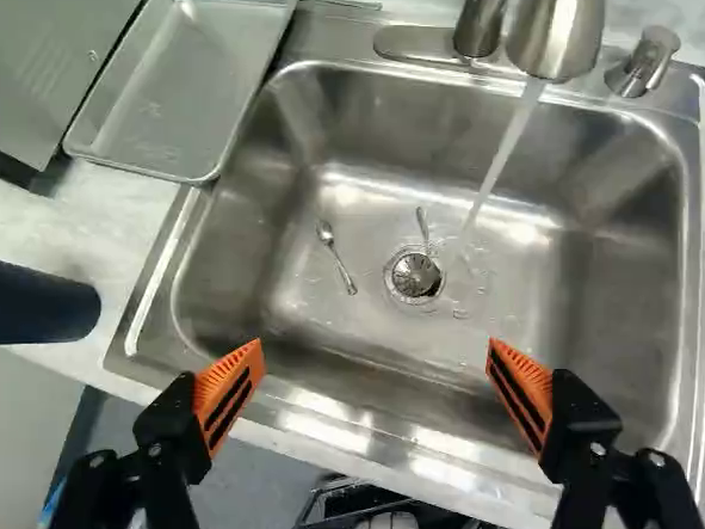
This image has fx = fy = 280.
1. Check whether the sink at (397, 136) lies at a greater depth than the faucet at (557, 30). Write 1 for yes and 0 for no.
1
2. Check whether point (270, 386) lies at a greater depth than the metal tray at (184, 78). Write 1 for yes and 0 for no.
0
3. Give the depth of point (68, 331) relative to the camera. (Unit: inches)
The depth is 13 in.
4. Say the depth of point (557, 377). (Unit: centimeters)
It's 12 cm away.
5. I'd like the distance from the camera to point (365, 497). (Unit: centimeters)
Estimated at 90 cm.
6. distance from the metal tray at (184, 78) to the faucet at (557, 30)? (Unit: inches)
~18 in
